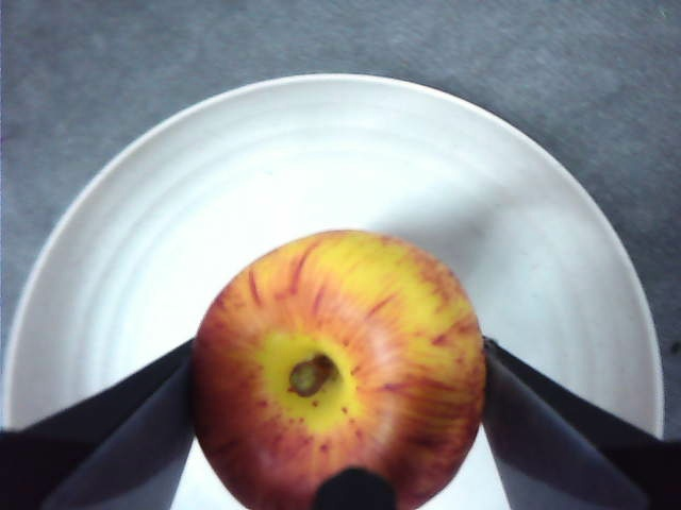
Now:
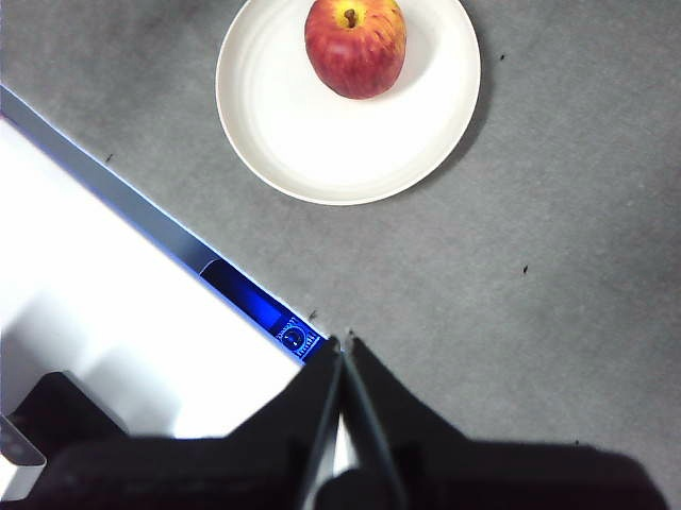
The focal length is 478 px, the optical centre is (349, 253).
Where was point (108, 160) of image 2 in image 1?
out of view
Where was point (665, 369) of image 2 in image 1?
out of view
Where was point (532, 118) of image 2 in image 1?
out of view
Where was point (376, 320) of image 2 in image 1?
out of view
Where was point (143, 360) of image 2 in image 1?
out of view
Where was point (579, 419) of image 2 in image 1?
out of view
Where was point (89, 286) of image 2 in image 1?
out of view
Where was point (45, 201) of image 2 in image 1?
out of view
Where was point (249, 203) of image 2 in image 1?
out of view
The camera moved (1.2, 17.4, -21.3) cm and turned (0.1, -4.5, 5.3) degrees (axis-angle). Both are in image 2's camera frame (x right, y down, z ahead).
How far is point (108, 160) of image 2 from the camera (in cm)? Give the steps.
Match in image 1: out of view, so can't triangulate
Depth by eye ≈ 40.3 cm
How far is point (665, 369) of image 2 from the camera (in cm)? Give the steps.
Match in image 1: out of view, so can't triangulate
Depth by eye ≈ 33.4 cm
